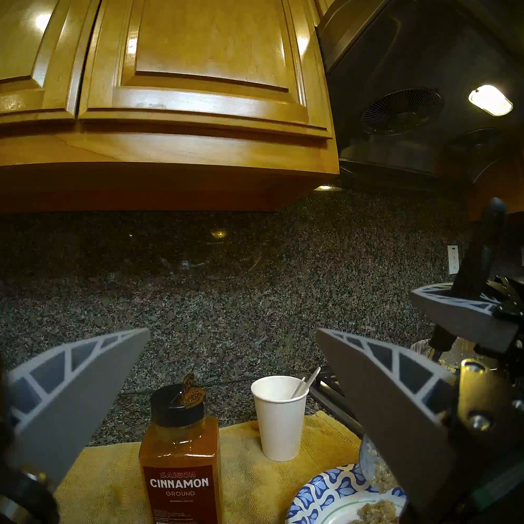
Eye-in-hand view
1. Width of the white paper cup at <279, 412> please. I need it in cm.
6.8
2. longest dimension the white paper cup at <279, 412>
I need it in cm.
12.6
3. What's the distance to the white paper cup at <279, 412> from the camera position? I need it in cm.
34.1
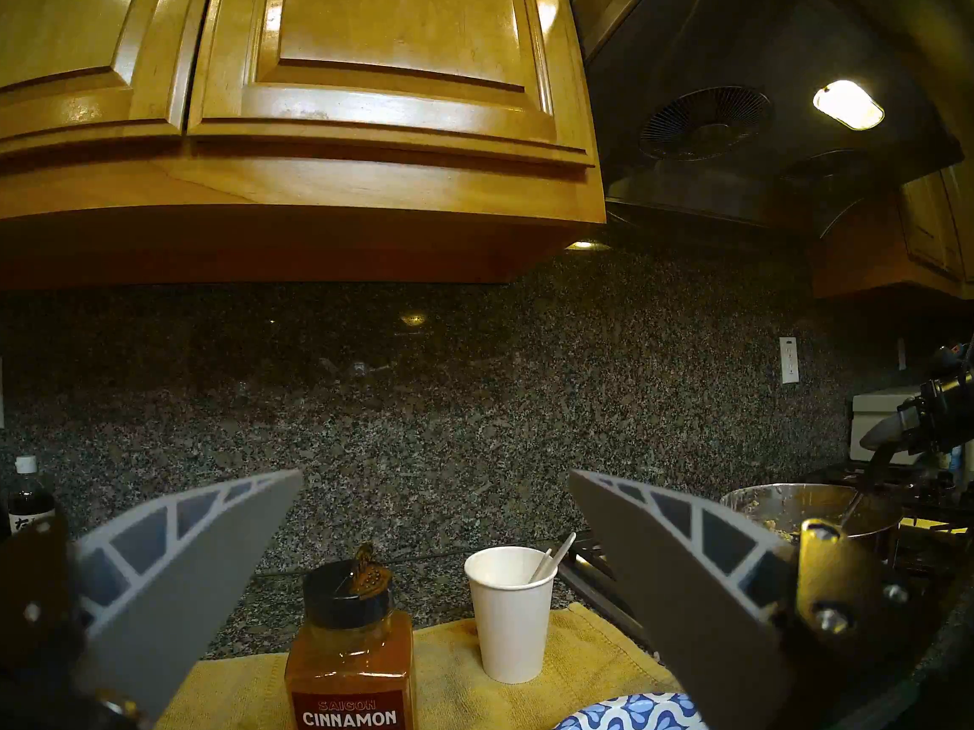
4. Width of the paper cup at <511, 607> please. I need it in cm.
6.8
5. longest dimension the paper cup at <511, 607>
I need it in cm.
12.6
6. What's the distance to the cinnamon bottle from the camera position? I need it in cm.
21.1
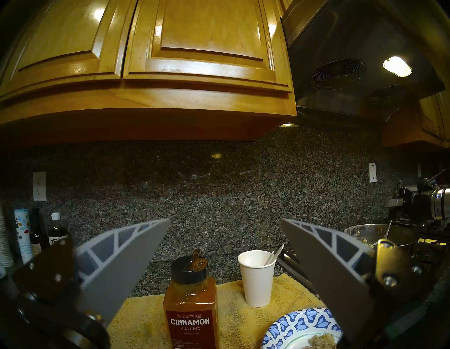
7. What's the distance to the cinnamon bottle from the camera position? I need it in cm.
21.2
